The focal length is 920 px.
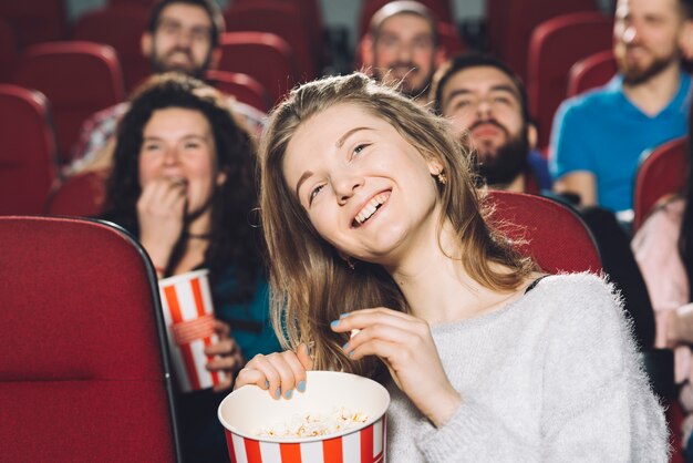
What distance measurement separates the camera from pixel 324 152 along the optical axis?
3.53 ft

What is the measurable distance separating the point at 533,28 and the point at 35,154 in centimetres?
234

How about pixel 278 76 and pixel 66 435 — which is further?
pixel 278 76

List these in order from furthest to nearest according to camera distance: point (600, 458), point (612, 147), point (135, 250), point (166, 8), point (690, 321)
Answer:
1. point (166, 8)
2. point (612, 147)
3. point (690, 321)
4. point (135, 250)
5. point (600, 458)

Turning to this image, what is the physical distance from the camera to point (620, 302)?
3.59ft

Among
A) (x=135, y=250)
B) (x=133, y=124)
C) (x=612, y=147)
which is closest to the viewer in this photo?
(x=135, y=250)

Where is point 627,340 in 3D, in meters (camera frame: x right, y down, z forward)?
(0.30, 0.12, 0.98)

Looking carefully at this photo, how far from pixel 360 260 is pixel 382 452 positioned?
395mm

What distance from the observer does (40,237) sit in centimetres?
107

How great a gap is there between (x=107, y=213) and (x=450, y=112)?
760mm

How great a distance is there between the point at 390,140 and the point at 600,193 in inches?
61.7

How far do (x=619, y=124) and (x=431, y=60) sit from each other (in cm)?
74

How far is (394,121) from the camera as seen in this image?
114cm

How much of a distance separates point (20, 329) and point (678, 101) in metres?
2.04

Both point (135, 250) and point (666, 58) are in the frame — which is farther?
point (666, 58)

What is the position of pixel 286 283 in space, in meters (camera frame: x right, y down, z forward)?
(-0.08, 0.07, 1.19)

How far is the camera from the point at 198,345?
1.28m

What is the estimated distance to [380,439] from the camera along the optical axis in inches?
32.4

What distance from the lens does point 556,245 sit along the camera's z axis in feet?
3.92

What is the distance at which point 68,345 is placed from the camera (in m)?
1.07

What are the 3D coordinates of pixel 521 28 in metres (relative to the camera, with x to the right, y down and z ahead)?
(0.79, -0.92, 4.14)

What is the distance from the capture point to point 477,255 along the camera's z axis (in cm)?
111
